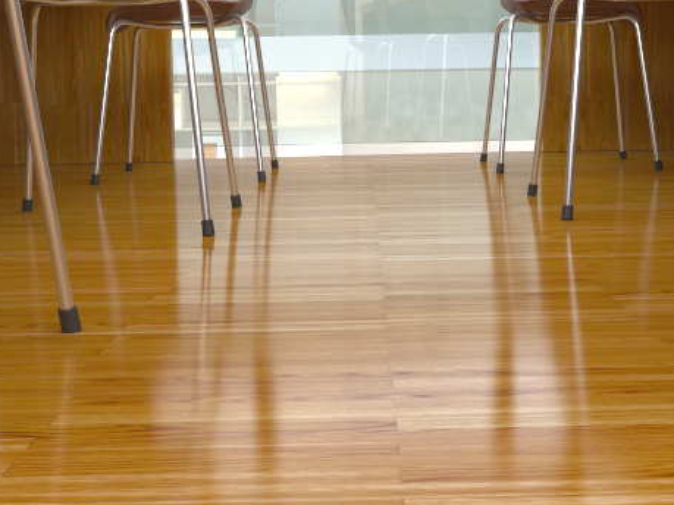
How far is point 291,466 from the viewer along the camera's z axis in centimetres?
75

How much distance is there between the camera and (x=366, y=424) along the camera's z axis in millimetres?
835

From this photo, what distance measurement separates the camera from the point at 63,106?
353cm

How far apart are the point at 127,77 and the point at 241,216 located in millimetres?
1526

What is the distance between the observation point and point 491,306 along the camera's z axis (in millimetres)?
1245

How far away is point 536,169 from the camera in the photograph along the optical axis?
2.34m

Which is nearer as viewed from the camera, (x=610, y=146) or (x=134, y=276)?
(x=134, y=276)

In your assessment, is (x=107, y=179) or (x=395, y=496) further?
(x=107, y=179)

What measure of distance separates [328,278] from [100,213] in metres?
0.86

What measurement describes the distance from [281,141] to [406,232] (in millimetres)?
1883

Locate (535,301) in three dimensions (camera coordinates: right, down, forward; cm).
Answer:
(19, 5, 126)

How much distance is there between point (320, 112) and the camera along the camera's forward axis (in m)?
3.68

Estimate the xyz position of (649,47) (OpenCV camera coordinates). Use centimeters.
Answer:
(89, -58, 363)

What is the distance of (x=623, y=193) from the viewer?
238 centimetres

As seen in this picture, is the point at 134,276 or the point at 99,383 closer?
the point at 99,383

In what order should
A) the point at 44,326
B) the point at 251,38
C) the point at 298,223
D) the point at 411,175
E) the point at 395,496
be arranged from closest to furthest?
the point at 395,496, the point at 44,326, the point at 298,223, the point at 411,175, the point at 251,38

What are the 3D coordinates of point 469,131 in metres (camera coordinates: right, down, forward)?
(0.38, -0.35, 3.71)

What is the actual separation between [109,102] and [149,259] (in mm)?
1980

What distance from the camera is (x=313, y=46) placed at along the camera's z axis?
3656 millimetres

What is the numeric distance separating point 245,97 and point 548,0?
42.2 inches

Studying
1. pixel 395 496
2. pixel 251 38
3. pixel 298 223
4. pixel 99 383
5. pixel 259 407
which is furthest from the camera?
pixel 251 38

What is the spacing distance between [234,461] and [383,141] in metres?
2.98

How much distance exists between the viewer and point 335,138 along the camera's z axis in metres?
3.69
